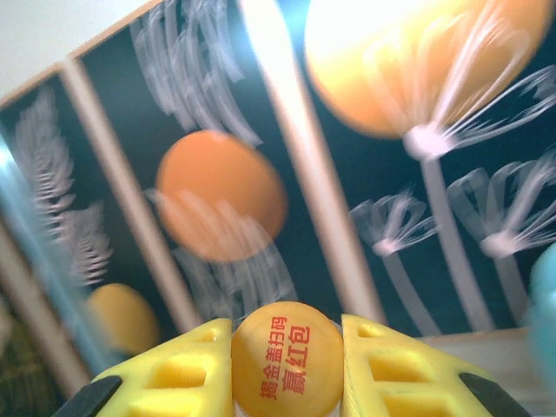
Q1. So is the point at (x=310, y=367) further from the camera than 20 centimeters, would you say?
A1. No

Q2. From the camera, how far is the point at (x=270, y=318)?
A2. ~7.8 centimeters

Q3. What depth does the camera see the point at (x=535, y=369) at?
A3. ~49.7 centimeters

Q4. Checking: how far is the point at (x=115, y=15) from my camera right now?
A4. ~52.5 centimeters

